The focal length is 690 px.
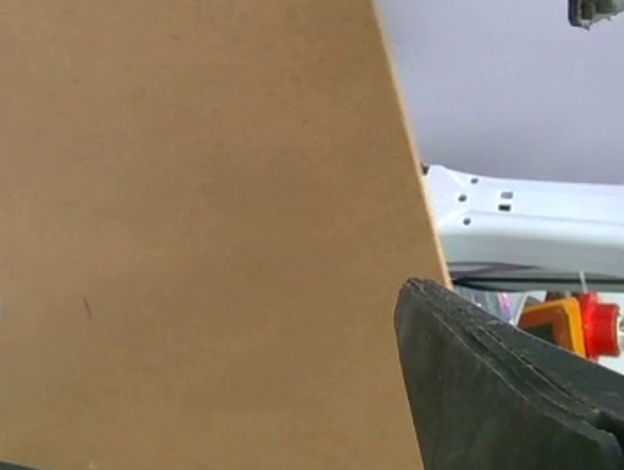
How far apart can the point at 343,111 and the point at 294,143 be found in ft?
0.054

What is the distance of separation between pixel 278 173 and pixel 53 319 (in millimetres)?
128

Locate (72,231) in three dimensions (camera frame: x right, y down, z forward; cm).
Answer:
(-8.1, -0.1, 22.5)

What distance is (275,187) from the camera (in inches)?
7.25

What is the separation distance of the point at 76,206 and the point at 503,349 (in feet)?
0.512

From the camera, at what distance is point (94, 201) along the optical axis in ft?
0.699

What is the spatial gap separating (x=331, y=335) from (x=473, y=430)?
0.094 m

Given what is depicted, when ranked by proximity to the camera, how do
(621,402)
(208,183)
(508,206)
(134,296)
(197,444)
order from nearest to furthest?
(621,402)
(208,183)
(134,296)
(197,444)
(508,206)

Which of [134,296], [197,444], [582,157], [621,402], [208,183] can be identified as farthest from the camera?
[582,157]

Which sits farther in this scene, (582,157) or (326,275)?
(582,157)

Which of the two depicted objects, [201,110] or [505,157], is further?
[505,157]

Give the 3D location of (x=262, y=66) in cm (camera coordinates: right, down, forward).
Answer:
(-1.2, -4.1, 16.6)

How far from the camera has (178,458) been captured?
0.876ft

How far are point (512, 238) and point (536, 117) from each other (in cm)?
33.7

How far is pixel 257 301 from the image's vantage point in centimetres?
20.7

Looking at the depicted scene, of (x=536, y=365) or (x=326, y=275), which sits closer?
(x=536, y=365)

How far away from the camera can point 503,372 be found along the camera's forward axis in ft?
0.321

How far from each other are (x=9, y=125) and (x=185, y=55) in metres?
0.078

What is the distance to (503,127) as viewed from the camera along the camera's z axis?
80.8 cm

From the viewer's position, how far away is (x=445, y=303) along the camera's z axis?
0.127 meters

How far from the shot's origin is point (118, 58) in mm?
180

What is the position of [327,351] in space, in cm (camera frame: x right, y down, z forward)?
(0.4, 3.4, 20.4)

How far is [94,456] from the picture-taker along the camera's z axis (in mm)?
298
